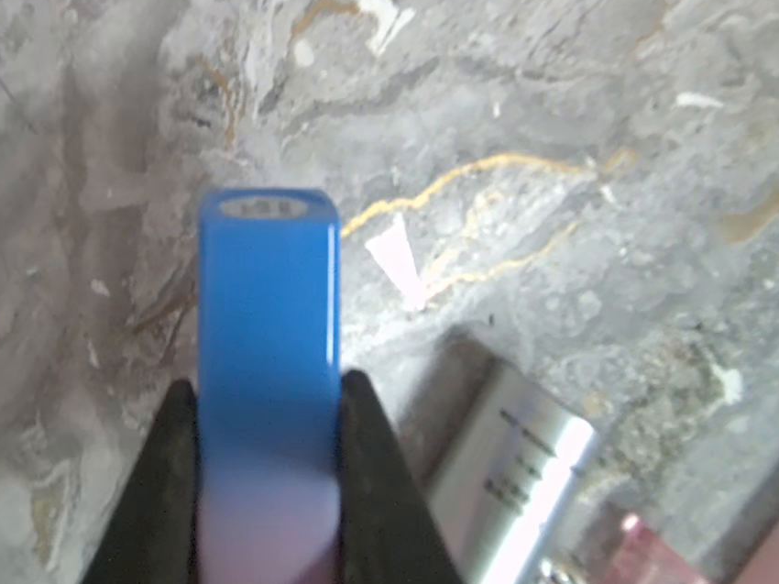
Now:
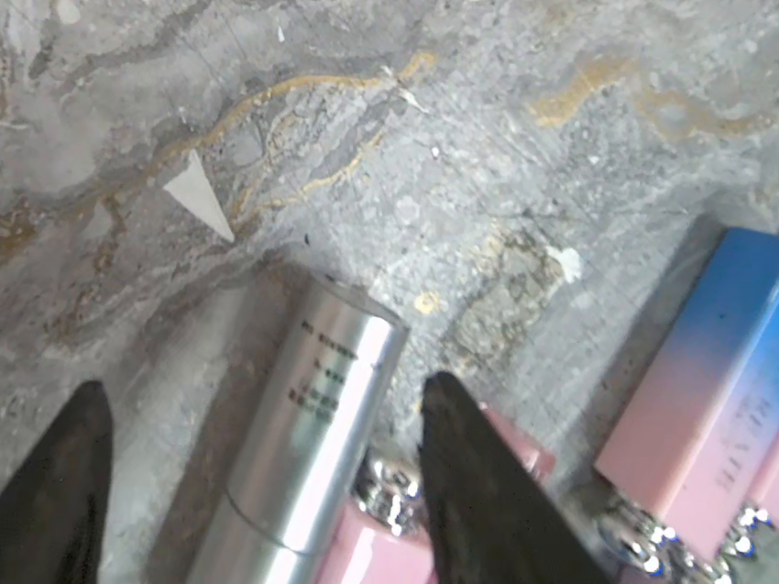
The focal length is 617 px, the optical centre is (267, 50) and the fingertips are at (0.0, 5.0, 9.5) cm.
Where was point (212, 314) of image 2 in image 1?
[392, 380]
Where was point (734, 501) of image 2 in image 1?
out of view
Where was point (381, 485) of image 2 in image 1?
[546, 583]
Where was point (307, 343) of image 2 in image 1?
[508, 435]
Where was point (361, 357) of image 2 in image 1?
[559, 456]
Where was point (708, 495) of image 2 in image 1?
out of view
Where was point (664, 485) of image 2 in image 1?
out of view
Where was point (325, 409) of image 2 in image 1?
[520, 505]
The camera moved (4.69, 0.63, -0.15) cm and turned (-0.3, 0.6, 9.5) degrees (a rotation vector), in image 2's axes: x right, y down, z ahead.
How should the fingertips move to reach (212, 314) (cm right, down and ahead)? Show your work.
Match in image 1: (392, 380)
Lens distortion: small
Without the rotation = (392, 380) rotated by (0.3, -0.6, -9.5) degrees = (437, 351)
Shift in x = 437 − 212 = 225 px
Pixels from centre = 437 − 267 = 170 px
Depth = (focal length × move right − pixels from centre × move ahead) / shift = (617 × 4.69 − 170 × (-0.15)) / 225 = (2893.73 − (-25.5)) / 225 = 2919.23 / 225 = 13.0 cm
Right of the camera ≈ -1.1 cm
Down from the camera ≈ 5.2 cm
From the fingertips = (right, down, depth) − fingertips = (-1.1, 5.2, 13.0) − (0.0, 5.0, 9.5) = (-1.1, 0.2, 3.5) cm
Between the fingers? no
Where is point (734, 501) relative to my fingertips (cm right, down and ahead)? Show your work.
Match in image 1: out of view, so can't triangulate
Depth ≈ 13.8 cm
Right of the camera ≈ 10.5 cm
Down from the camera ≈ 9.4 cm
From the fingertips = (right, down, depth) − fingertips = (10.5, 9.4, 13.8) − (0.0, 5.0, 9.5) = (10.5, 4.4, 4.3) cm
Between the fingers? no
